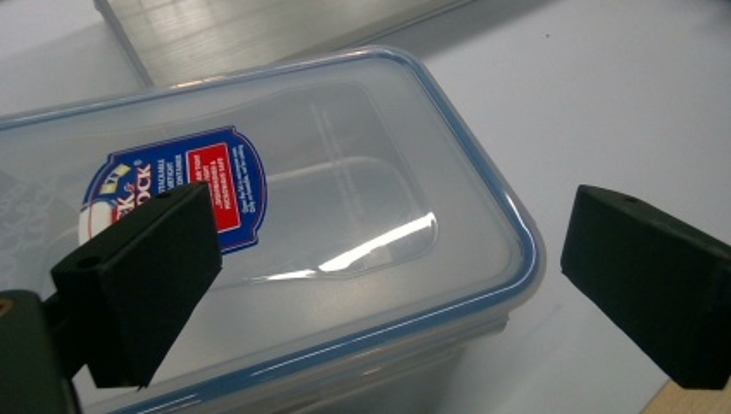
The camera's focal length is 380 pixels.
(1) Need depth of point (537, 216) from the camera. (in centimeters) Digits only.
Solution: 19.4
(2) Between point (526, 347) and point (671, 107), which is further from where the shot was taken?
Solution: point (671, 107)
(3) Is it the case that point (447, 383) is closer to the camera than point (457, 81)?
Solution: yep
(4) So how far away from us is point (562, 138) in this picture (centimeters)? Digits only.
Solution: 22.7
